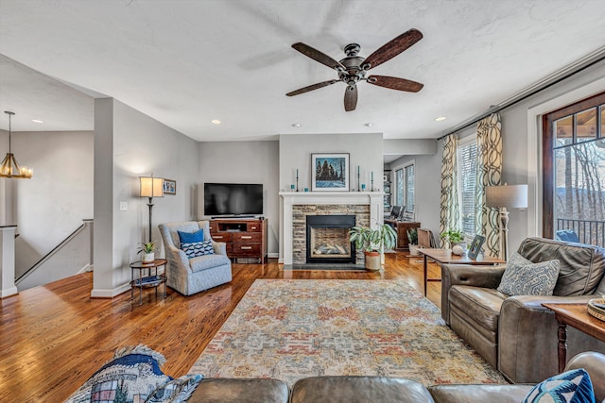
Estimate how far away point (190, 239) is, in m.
3.760
